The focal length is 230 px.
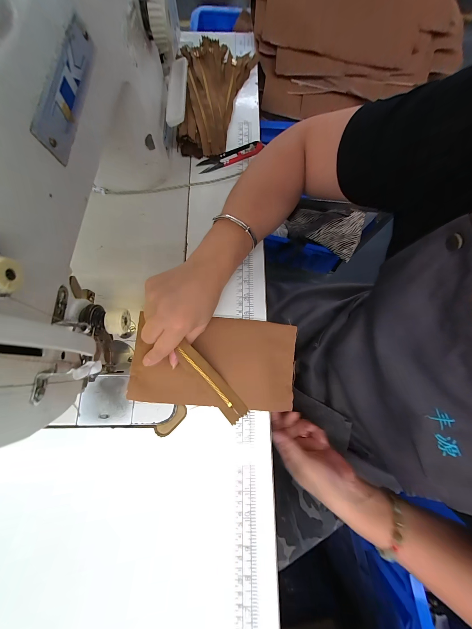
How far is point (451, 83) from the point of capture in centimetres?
20.1

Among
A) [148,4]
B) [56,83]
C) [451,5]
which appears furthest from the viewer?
[451,5]

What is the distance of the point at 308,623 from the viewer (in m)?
0.578

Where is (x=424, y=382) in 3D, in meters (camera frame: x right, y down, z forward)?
(0.186, 0.067, 0.227)

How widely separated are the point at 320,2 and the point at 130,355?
73.7 centimetres

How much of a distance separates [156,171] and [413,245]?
337 mm

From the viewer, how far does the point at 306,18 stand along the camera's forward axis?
1.499 feet

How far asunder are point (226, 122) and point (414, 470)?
0.513m

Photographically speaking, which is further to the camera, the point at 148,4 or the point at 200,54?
the point at 200,54

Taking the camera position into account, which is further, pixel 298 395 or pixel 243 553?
pixel 298 395

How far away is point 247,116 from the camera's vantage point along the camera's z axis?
38.1 cm

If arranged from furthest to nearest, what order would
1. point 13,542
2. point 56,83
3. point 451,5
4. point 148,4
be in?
1. point 451,5
2. point 13,542
3. point 148,4
4. point 56,83

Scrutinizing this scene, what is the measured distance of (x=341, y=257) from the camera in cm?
75.8

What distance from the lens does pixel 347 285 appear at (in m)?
0.484

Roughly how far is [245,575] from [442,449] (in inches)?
9.21

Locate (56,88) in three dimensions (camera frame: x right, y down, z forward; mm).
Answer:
(-109, -138, 140)

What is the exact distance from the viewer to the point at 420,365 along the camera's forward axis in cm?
23.1

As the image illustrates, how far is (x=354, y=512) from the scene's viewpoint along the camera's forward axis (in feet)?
0.928

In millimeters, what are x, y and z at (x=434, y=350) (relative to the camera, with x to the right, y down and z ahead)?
(185, 33, 214)

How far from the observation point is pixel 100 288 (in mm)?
309

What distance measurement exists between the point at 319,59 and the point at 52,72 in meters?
0.496

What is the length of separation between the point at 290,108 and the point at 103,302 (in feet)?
1.764
